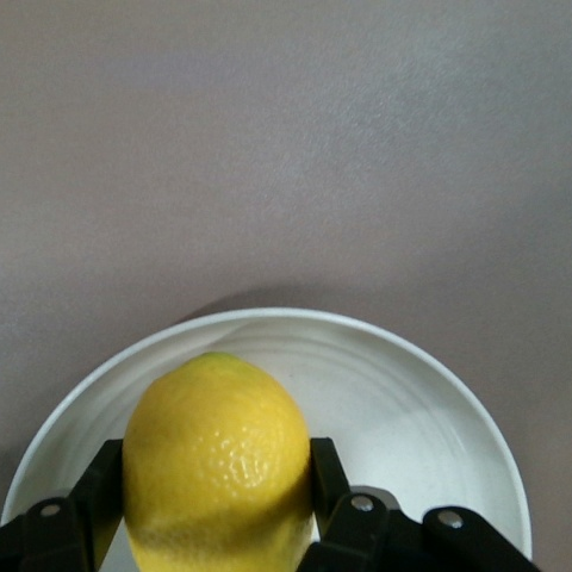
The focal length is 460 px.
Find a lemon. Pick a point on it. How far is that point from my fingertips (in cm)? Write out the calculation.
Where the fingertips would meet: at (219, 455), depth ≈ 16.4 cm
Lemon: at (219, 458), depth ≈ 12.4 cm
Ahead = object depth - fingertip depth = 12.4 - 16.4 = -4.0 cm
Right of the fingertips ≈ 0.3 cm
Down from the fingertips ≈ -1.4 cm
Total distance = √(ahead² + right² + down²) = √((-4.0)² + 0.3² + (-1.4)²) = 4.2 cm
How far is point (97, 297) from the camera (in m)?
0.183
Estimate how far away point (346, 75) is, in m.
0.179
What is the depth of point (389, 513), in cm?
11.0
